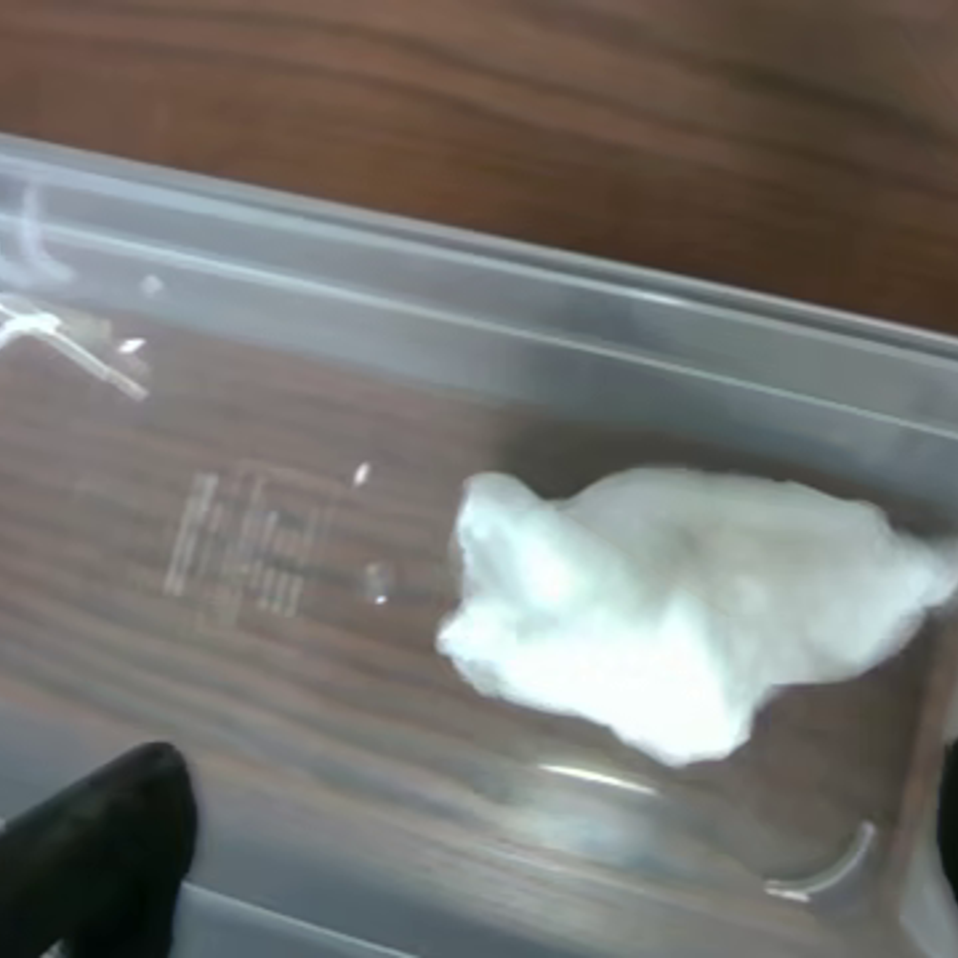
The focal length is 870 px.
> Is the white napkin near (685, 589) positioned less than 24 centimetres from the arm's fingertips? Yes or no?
Yes.
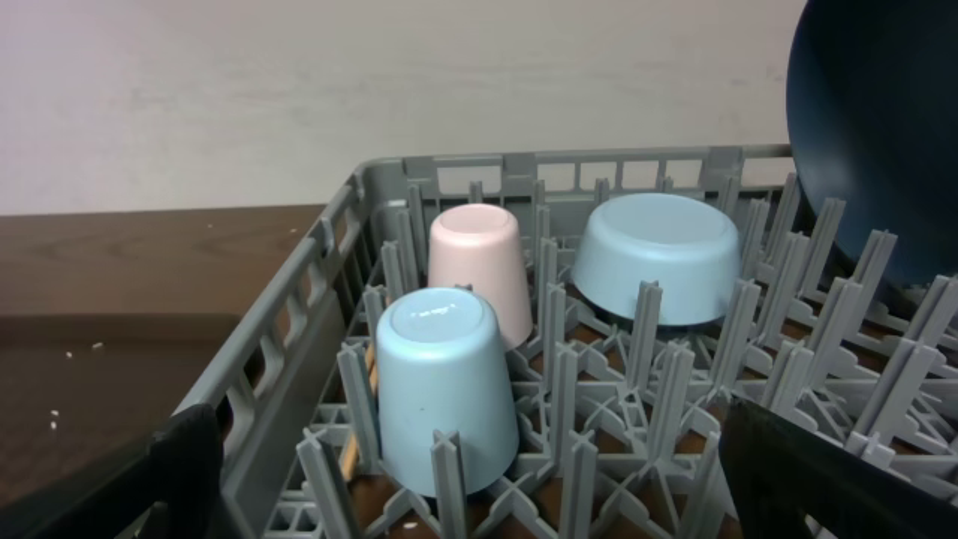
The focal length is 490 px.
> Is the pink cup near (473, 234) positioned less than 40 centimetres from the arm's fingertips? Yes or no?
Yes.
